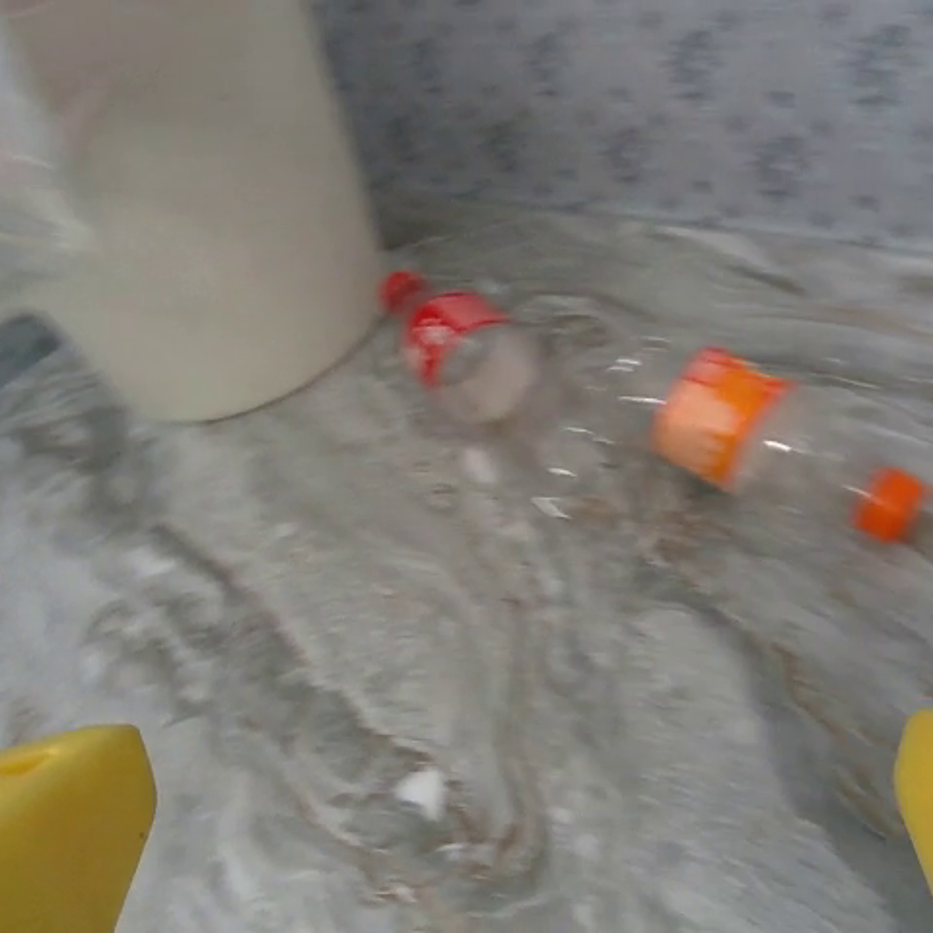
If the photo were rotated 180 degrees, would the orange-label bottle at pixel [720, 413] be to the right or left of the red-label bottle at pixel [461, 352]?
Left.

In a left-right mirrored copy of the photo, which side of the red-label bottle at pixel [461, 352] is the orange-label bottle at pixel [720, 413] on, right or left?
Left.

